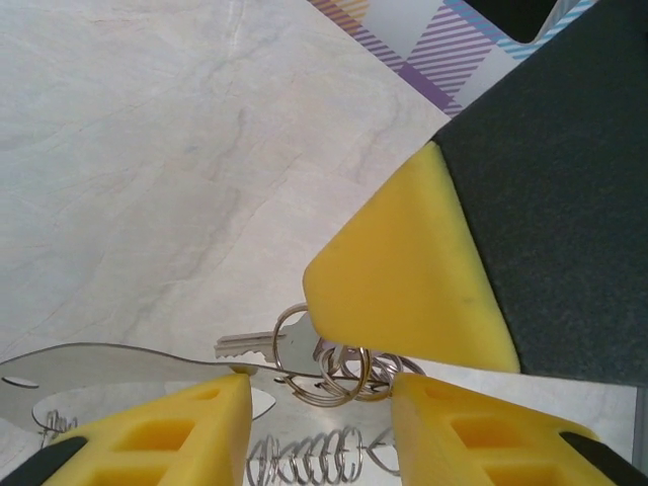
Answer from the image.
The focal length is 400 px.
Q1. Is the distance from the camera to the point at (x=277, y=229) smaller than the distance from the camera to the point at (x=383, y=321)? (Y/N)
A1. N

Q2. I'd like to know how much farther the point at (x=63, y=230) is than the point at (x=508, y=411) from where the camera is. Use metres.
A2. Around 0.185 meters

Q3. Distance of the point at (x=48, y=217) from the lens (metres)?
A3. Around 0.257 meters

